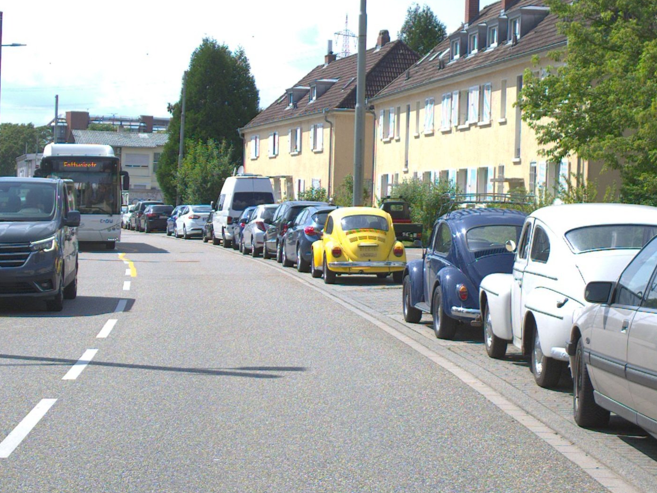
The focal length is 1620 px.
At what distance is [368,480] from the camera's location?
30.3 ft

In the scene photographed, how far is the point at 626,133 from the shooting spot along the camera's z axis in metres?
38.3

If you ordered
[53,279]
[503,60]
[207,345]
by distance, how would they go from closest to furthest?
[207,345]
[53,279]
[503,60]

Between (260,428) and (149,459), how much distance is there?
5.09 feet

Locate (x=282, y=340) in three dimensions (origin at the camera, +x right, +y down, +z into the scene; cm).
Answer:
(-52, 106, 1836)

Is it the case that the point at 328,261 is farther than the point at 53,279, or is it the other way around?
the point at 328,261

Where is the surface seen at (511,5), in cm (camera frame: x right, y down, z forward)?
(792, -1040, 7023)

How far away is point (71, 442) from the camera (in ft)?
34.7

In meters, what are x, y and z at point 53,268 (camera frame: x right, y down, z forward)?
(-3.92, 0.31, 22.92)

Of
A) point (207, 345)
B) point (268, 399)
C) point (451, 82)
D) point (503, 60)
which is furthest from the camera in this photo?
point (451, 82)

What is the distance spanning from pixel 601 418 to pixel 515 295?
4.52m

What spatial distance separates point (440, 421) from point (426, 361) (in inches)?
178

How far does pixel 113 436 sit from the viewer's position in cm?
1069

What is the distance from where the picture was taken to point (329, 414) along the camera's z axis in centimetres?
1200

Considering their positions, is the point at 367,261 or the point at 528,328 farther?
the point at 367,261

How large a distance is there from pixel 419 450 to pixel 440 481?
3.52 feet

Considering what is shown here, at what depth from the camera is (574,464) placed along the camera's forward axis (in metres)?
9.69

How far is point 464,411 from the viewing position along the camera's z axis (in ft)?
39.8

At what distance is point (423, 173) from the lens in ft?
224

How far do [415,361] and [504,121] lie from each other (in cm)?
4127

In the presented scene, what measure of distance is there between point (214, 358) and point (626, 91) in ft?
77.1

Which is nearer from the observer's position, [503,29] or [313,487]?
[313,487]

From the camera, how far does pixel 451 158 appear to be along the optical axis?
6396cm
